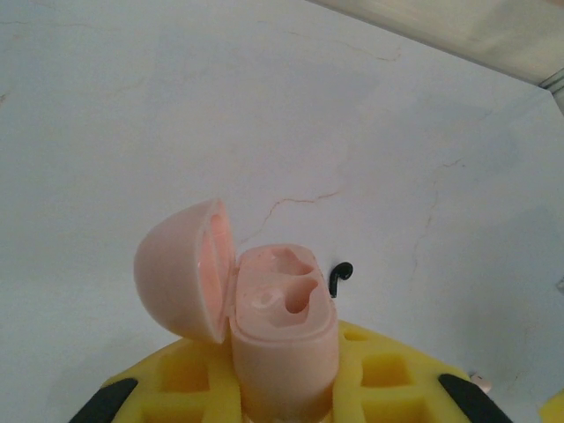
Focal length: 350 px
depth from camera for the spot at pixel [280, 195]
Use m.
about 0.308 metres

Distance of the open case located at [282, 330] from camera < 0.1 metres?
yes

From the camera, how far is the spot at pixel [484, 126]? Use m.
about 0.537 metres

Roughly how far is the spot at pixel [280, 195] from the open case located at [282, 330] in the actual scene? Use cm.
about 24.7 centimetres

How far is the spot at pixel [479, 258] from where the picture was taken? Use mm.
about 399 millimetres

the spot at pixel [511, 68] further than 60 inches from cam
no

